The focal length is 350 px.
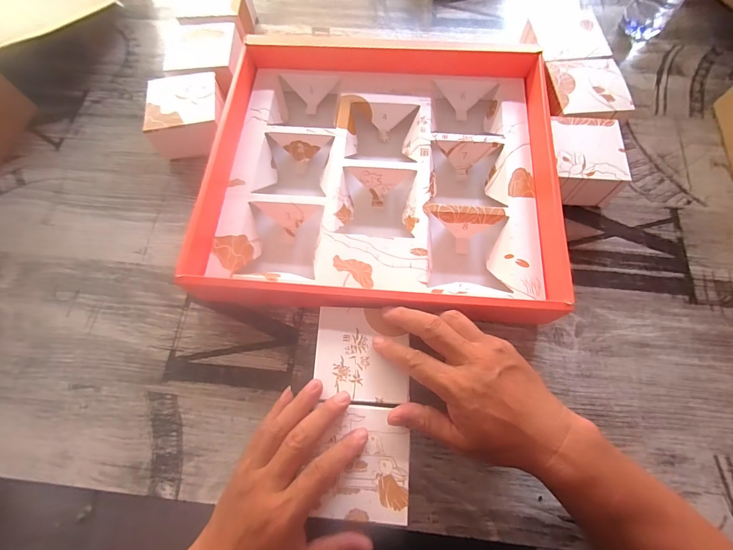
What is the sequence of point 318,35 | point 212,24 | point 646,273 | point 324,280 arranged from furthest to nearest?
1. point 318,35
2. point 212,24
3. point 646,273
4. point 324,280

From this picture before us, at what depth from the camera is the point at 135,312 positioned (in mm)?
397

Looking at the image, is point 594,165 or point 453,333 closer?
point 453,333

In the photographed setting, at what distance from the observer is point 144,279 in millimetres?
411

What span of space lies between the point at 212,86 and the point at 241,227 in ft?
0.666

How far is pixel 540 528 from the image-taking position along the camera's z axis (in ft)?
1.038

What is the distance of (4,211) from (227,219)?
31.5cm

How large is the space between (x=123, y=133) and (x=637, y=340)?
2.250 feet

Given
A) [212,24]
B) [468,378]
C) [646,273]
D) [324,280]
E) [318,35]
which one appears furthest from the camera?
[318,35]

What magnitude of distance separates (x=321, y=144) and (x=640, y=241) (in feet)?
1.310

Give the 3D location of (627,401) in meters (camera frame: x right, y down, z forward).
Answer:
(0.261, 0.127, 0.350)

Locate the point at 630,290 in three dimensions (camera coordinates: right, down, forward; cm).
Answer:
(29.3, 1.8, 38.9)

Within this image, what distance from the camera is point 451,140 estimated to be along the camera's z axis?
0.417m

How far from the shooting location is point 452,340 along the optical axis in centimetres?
28.3

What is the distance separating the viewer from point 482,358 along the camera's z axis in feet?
0.910

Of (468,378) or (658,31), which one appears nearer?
(468,378)

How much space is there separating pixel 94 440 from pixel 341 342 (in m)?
0.272

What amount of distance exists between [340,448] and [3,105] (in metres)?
0.614

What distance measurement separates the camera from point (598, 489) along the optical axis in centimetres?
25.1

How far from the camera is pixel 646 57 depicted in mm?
507

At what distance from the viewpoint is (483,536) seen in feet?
1.035

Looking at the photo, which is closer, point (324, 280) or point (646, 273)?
point (324, 280)

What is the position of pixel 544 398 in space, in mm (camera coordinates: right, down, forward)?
(142, 98, 279)
